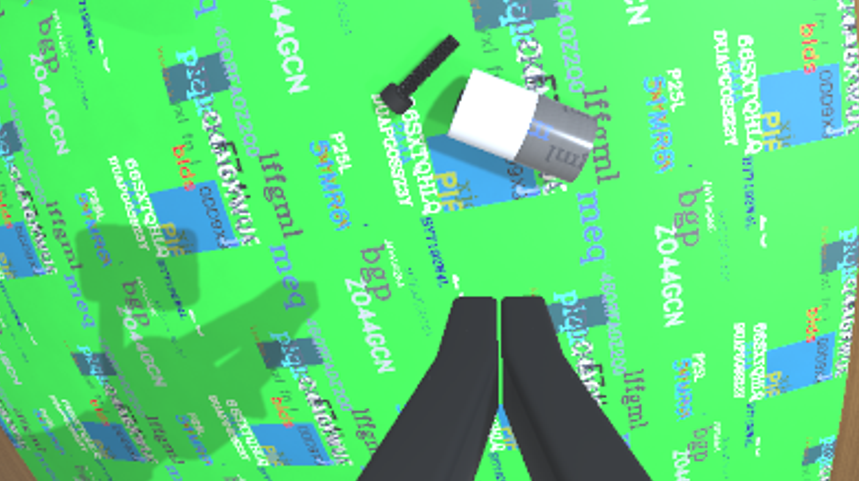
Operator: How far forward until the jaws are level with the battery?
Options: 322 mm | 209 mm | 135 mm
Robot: 135 mm
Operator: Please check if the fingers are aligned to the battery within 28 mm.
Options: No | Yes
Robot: Yes
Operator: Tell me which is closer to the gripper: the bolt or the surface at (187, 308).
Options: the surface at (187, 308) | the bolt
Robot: the bolt
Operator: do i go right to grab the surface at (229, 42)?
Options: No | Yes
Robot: No
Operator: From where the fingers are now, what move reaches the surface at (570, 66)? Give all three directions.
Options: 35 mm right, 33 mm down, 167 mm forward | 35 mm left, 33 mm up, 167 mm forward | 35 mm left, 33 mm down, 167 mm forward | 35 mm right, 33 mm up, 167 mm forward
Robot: 35 mm right, 33 mm up, 167 mm forward
